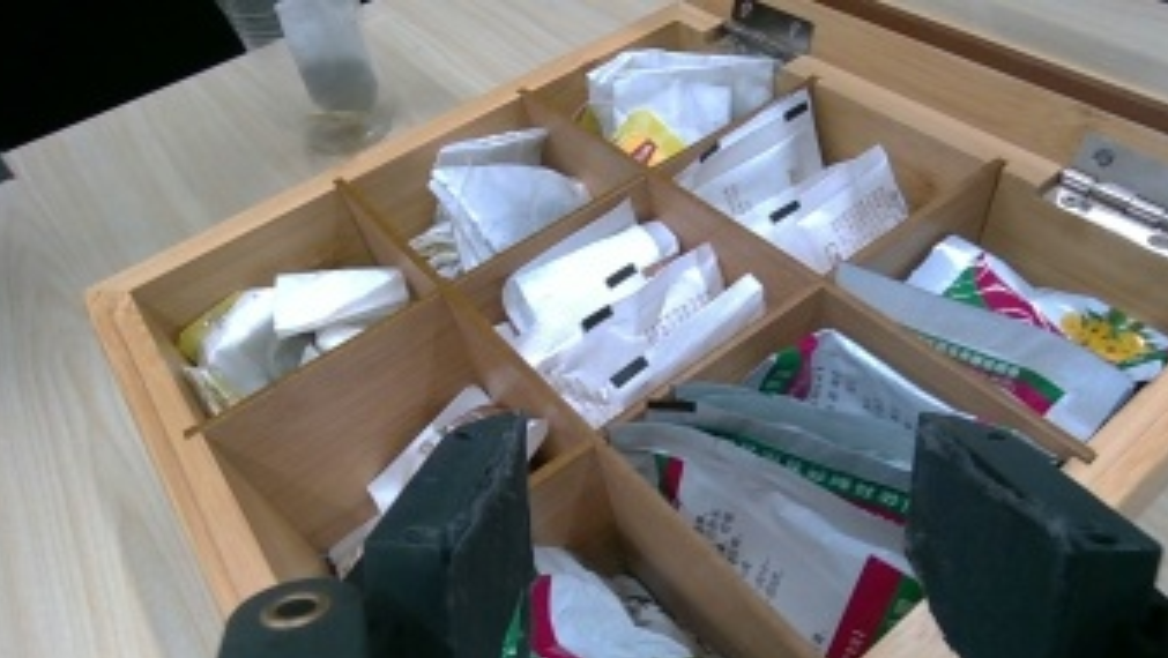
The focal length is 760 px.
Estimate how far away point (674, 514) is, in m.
0.148
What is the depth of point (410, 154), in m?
0.243
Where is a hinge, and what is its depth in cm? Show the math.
Position in the image: (1142, 199)
Edges: (1123, 233), (1157, 161)
Span in the image = √((1157 − 1123)² + (233 − 161)²) = 80 px
Physical span ≈ 2.0 cm
Distance = focal length × physical span / span in the image = 760 × 2.0 / 80 = 19.0 cm
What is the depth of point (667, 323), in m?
0.203
